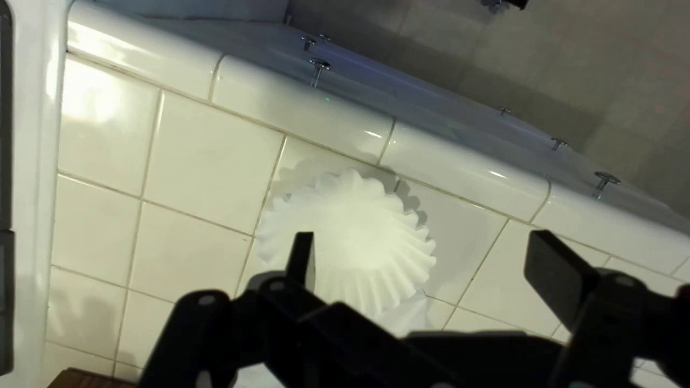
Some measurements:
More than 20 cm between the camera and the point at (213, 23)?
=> Yep
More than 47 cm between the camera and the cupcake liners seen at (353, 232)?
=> Nope
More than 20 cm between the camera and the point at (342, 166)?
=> Yep
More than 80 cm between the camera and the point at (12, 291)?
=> Nope
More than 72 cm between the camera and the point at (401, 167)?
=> Nope
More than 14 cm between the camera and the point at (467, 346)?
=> Nope
